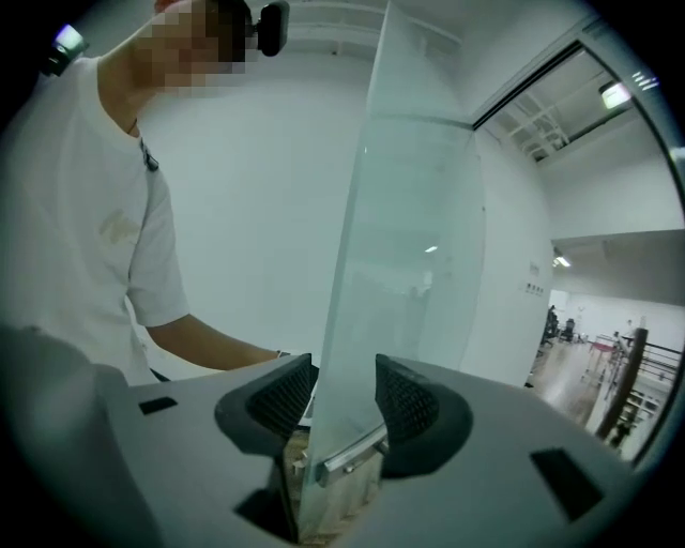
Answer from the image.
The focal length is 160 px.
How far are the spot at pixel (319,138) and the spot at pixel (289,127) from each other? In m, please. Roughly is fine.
0.24 m
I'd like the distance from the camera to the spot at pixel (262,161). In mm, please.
837 mm
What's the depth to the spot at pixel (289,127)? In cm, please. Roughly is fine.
84 cm
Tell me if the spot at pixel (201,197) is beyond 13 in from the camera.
Yep
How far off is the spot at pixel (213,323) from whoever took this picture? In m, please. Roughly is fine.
0.84 m
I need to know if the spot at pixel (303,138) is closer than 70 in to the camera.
Yep
